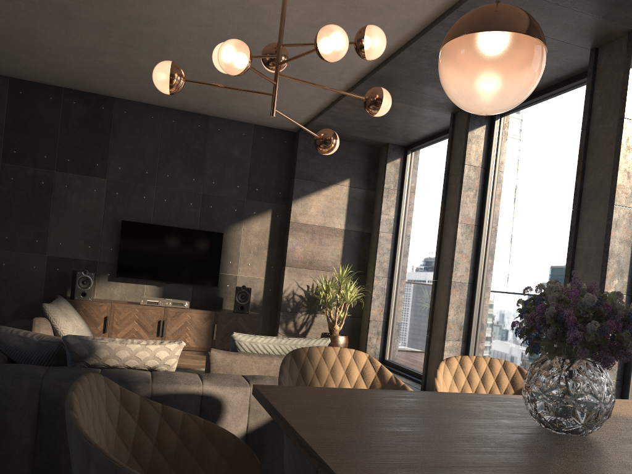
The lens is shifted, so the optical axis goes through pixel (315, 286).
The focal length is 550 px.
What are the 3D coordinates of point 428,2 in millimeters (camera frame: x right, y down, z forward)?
(769, -1956, 3743)

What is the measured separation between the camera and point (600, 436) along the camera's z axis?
137cm

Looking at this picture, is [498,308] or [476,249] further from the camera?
[476,249]

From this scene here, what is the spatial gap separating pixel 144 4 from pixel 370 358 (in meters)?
3.58

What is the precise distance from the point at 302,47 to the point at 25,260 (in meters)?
4.20

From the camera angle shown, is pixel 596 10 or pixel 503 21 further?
pixel 596 10

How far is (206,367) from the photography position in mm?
2670

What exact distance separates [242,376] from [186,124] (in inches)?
207

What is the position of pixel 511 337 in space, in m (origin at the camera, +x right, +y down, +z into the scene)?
(1.81, 0.47, 5.06)

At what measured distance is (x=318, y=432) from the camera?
114cm

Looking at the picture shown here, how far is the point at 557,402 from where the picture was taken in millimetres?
1308

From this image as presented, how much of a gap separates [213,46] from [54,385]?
3.72 meters

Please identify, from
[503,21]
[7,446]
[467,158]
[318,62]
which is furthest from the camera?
[467,158]

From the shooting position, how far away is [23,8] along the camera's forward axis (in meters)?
4.52

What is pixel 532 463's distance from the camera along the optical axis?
42.4 inches

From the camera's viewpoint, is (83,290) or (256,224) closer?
(83,290)

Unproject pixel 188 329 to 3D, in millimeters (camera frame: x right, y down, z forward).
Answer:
(-1553, 523, 6641)

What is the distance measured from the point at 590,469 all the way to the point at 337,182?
667 centimetres

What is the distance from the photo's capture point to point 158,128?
6.92 m

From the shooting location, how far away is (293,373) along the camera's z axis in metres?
1.96

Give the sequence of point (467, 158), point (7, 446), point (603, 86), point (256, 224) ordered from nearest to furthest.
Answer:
1. point (7, 446)
2. point (603, 86)
3. point (467, 158)
4. point (256, 224)

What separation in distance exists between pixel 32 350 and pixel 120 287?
4540mm

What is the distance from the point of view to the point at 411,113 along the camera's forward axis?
5994 mm
